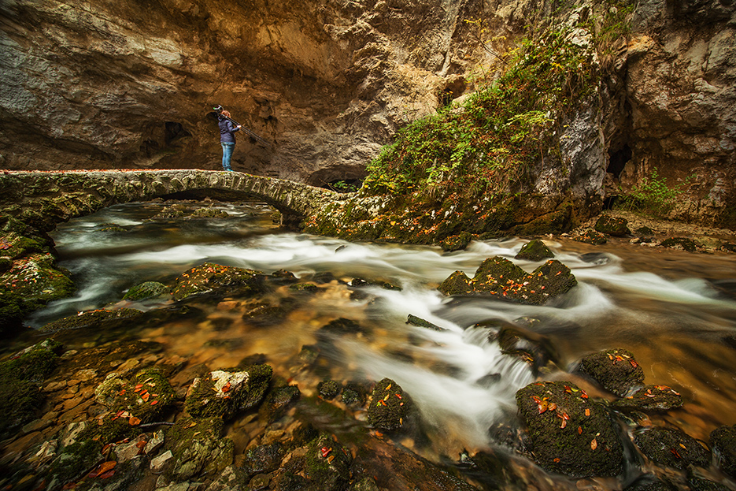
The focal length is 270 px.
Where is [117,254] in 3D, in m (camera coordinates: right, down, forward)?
(-5.31, 0.20, 5.83)

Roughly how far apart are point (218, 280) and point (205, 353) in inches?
66.0

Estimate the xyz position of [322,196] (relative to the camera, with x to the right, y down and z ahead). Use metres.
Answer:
(-1.29, -1.39, 7.72)

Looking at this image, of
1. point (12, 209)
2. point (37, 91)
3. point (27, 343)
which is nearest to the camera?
point (27, 343)

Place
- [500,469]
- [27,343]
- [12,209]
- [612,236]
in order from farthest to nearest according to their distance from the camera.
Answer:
[612,236] > [12,209] > [27,343] > [500,469]

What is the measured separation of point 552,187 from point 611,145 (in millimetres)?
4193

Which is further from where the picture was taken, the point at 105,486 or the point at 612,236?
the point at 612,236

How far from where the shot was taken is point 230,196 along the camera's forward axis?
24.1 feet

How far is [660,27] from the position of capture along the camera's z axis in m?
6.36

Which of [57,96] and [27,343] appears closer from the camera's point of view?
[27,343]

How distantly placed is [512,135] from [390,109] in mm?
5437

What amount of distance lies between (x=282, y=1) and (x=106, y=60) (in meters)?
6.37

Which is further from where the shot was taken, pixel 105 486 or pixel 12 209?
pixel 12 209

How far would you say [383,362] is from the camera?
257cm

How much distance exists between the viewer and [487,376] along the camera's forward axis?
94.7 inches

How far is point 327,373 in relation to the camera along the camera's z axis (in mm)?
2308

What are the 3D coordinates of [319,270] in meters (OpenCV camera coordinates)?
(-0.89, 0.47, 5.10)

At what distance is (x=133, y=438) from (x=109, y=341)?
1.50 meters

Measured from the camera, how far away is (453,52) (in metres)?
9.58

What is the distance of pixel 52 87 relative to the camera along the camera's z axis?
928 centimetres

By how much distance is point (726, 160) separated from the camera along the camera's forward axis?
248 inches

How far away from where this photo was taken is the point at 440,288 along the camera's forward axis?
4.15m

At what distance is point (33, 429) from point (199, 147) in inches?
546
